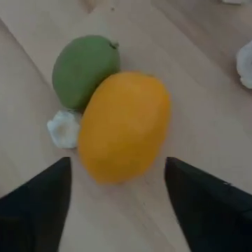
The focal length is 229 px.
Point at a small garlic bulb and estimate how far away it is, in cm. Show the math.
Position in the image: (63, 129)
Edges: (61, 148), (65, 110)
Size in pixels = sqrt((65 - 61)^2 + (148 - 110)^2) = 38 px
Actual size: about 3.1 cm
Distance from the camera = focal length * actual size / size in pixels = 229 * 3.1 / 38 = 18.7 cm
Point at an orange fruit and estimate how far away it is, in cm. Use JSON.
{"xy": [123, 126], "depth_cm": 13.5}
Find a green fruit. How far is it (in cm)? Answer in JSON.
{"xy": [84, 67], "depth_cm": 16.3}
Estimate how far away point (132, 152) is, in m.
0.135
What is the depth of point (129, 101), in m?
0.138
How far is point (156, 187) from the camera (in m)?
0.173
